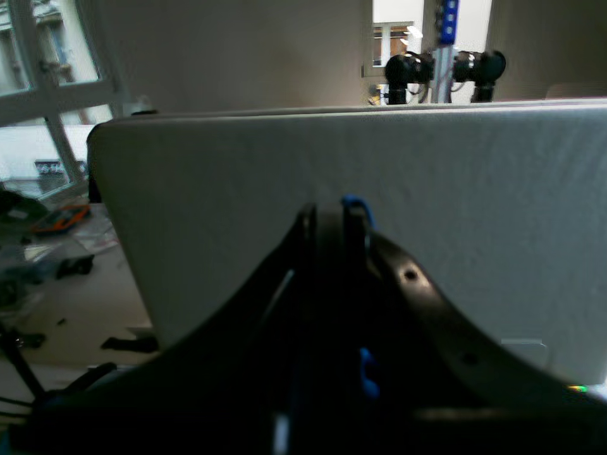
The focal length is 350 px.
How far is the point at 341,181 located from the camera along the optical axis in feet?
1.387

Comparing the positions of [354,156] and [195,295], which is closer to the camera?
[354,156]

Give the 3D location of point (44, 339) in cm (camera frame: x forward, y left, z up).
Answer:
(73.3, 50.5, -22.0)

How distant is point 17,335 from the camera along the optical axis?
2.449 feet

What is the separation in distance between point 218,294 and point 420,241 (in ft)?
1.010

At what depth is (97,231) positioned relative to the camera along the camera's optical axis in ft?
3.655

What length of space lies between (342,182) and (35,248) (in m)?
1.015

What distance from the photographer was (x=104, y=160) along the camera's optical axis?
455mm

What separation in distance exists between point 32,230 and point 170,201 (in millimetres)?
931

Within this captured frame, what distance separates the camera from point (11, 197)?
4.132 ft

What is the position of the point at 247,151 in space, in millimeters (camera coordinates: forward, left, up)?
(423, 65, 91)

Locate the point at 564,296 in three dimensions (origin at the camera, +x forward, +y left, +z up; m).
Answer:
(0.459, -0.375, -0.099)

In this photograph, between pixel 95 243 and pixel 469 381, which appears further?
pixel 95 243

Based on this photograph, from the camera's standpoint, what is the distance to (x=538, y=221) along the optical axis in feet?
1.354

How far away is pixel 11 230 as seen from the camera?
3.770 feet

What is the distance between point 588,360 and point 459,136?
44.9 centimetres

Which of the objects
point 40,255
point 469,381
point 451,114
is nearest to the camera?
point 469,381

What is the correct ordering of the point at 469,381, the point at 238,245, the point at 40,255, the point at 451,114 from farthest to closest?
the point at 40,255, the point at 238,245, the point at 451,114, the point at 469,381

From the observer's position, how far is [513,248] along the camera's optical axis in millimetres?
435

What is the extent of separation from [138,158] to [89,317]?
0.496 m

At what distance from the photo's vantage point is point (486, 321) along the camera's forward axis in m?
0.499

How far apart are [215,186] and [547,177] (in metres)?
0.407
